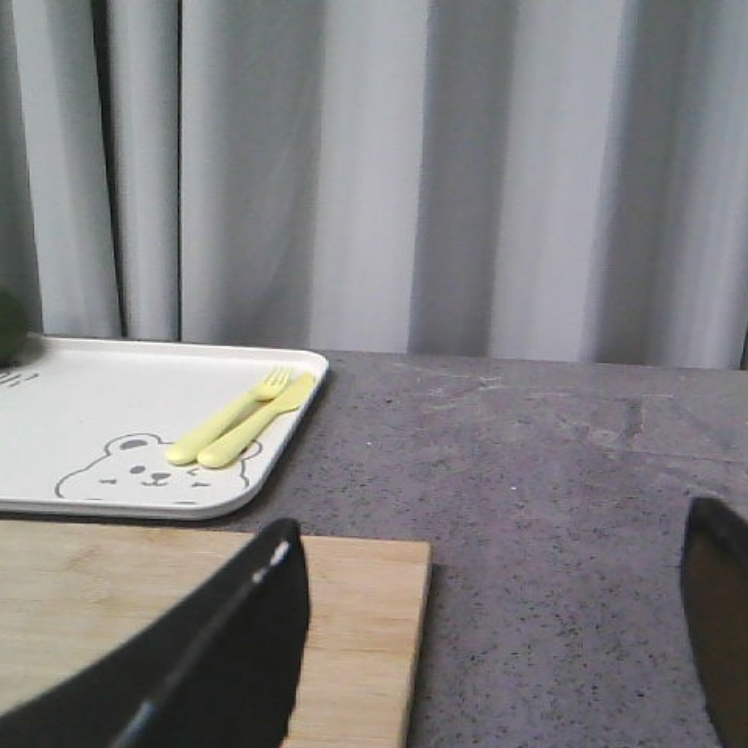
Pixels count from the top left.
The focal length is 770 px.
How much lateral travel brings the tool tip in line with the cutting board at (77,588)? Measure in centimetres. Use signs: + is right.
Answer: -19.9
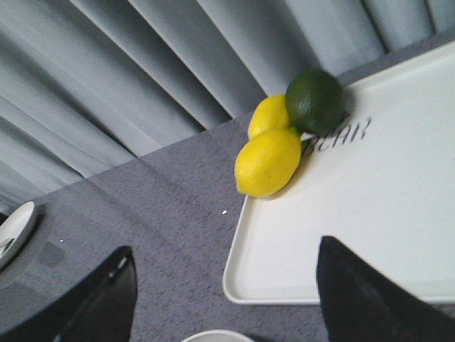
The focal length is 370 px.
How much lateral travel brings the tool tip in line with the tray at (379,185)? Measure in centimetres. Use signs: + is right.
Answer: +14.2
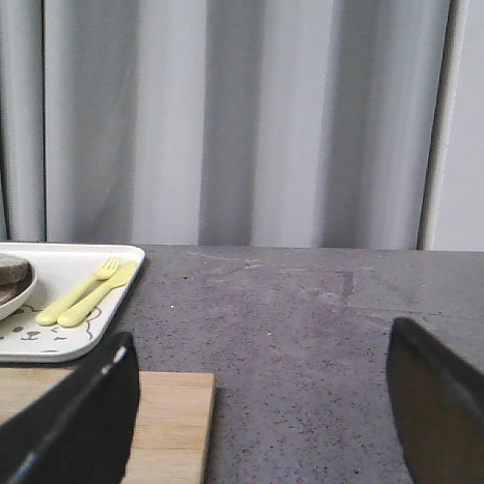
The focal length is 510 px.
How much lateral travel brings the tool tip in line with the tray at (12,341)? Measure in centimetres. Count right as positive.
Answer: -23.3
